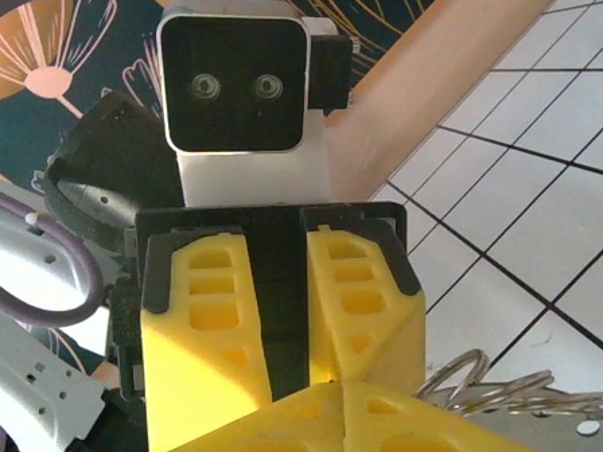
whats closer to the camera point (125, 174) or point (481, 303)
point (125, 174)
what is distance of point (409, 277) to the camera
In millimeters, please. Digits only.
133
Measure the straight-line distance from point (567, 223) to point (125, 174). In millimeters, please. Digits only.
297
